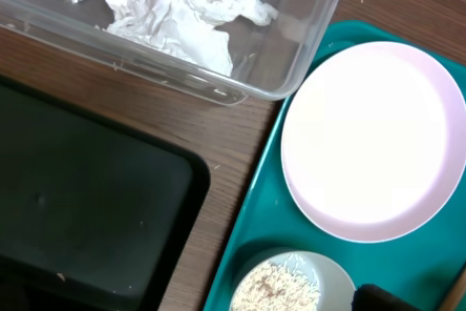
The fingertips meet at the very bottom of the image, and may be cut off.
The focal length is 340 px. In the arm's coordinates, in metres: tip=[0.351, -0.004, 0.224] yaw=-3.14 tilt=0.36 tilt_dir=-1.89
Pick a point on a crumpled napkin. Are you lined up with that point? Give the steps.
Crumpled napkin: at (179, 23)
Spot straight below the gripper: (161, 183)
Error right in the image: about 0.013 m
Error up in the image: about 0.133 m
Image right, in the arm's axes = (cos(yaw), sin(yaw)) = (cos(-3.14), sin(-3.14)) = (-1.000, -0.002)
Image up, in the arm's axes = (-sin(yaw), cos(yaw)) = (0.002, -1.000)
Move = error right * image right + error up * image up = 0.013 * (-1.000, -0.002) + 0.133 * (0.002, -1.000) = (-0.013, -0.133) m
Goal = tip + move = (0.351, -0.004) + (-0.013, -0.133) = (0.338, -0.137) m
Distance to move = sqrt((-0.013)^2 + (-0.133)^2) = 0.134 m
Lined up (within 0.02 m)? 0.134 >= 0.02, so no
